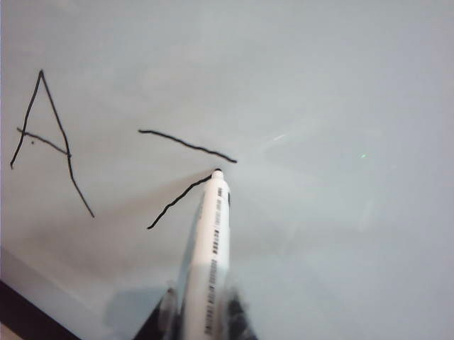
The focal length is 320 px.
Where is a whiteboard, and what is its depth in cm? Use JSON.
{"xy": [327, 95], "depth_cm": 15.0}
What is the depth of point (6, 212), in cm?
34.6
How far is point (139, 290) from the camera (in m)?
0.295
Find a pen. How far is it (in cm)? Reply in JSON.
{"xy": [208, 267], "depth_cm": 10.8}
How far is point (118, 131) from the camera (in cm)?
21.6
